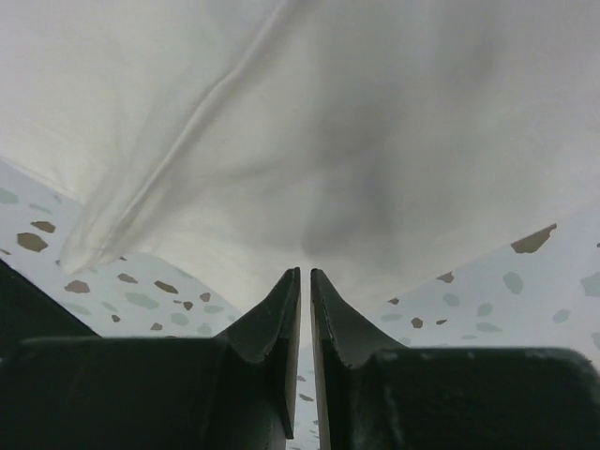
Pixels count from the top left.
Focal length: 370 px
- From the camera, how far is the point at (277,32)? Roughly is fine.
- 10 centimetres
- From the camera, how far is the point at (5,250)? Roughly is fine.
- 21 centimetres
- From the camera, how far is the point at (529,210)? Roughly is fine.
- 13 centimetres
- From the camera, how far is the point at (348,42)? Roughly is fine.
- 10 centimetres
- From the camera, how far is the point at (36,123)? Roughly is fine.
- 14 centimetres
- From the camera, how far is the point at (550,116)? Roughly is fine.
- 11 centimetres
